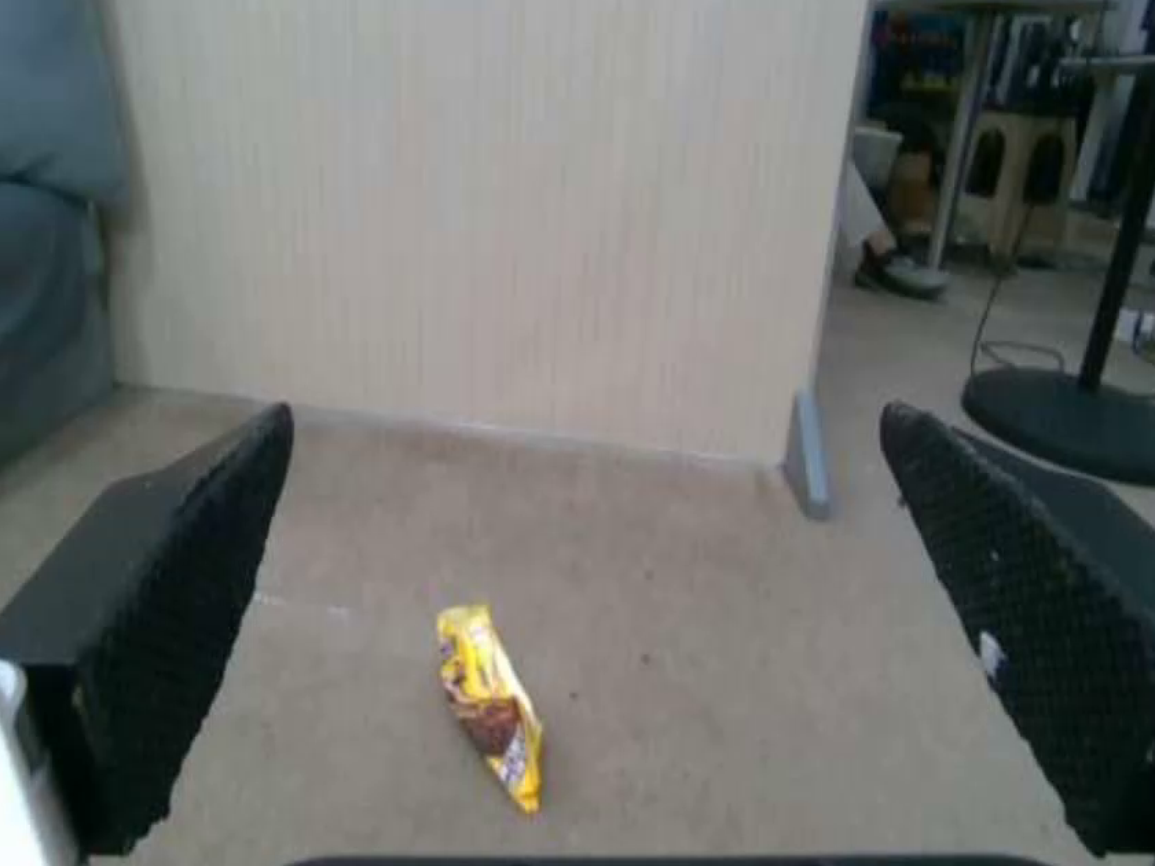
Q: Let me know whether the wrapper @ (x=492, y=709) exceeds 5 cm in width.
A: Yes.
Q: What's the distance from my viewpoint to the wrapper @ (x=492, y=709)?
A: The camera is 643 mm from the wrapper @ (x=492, y=709).
